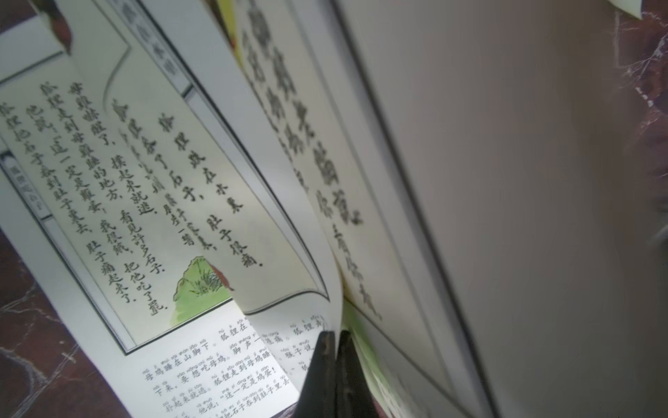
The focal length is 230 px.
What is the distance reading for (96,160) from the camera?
5.11 inches

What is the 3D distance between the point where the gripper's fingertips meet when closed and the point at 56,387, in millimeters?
188

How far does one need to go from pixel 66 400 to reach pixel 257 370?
0.117m

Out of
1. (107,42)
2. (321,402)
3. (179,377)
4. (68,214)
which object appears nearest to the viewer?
(321,402)

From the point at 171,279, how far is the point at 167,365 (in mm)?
57

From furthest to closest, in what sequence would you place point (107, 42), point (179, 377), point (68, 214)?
1. point (179, 377)
2. point (68, 214)
3. point (107, 42)

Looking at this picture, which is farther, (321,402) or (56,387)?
(56,387)

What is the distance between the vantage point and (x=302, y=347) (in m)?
0.113

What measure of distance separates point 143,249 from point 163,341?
0.195ft

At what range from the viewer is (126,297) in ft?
0.477

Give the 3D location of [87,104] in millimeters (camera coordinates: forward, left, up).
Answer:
(126, 133, 53)

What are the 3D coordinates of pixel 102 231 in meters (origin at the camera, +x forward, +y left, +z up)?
(0.136, 0.135, -0.013)

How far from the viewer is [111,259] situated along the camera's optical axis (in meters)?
0.140

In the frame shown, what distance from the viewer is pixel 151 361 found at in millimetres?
153

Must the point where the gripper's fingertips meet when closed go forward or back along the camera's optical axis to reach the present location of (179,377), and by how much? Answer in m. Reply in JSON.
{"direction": "forward", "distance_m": 0.062}

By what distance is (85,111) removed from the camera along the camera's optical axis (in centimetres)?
12.6

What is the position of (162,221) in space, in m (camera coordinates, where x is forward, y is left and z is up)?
(0.141, 0.103, -0.008)

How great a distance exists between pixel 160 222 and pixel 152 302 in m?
0.050

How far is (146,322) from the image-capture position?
14.9cm

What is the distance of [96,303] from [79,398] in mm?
61

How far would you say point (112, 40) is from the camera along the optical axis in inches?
3.27

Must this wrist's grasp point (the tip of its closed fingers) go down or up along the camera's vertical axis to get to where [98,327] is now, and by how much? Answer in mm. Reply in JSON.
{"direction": "down", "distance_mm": 19}

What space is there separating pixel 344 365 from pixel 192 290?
4.87 inches

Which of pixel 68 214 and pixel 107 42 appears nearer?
pixel 107 42

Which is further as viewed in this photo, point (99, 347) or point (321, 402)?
point (99, 347)

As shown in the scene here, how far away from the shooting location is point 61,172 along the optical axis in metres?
0.128

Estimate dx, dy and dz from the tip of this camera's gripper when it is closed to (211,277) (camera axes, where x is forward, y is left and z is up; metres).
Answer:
(0.059, 0.081, 0.007)
